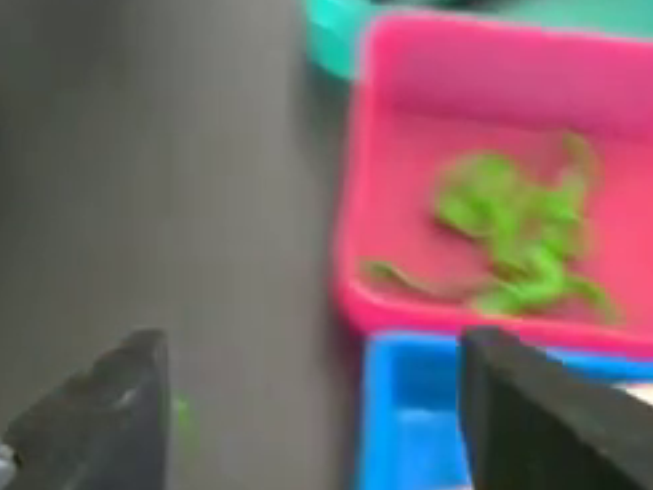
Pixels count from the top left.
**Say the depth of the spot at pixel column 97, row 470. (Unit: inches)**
I'd estimate 2.8 inches.

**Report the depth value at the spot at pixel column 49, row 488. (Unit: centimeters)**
I'd estimate 6.6 centimeters.

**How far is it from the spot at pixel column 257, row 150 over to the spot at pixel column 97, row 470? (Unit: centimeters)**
Approximately 33.8 centimeters.

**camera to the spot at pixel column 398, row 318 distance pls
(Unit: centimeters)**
That's 31.5 centimeters.

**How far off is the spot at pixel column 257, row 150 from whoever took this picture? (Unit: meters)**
About 0.403 meters.

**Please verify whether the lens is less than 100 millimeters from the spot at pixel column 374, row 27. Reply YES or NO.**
NO

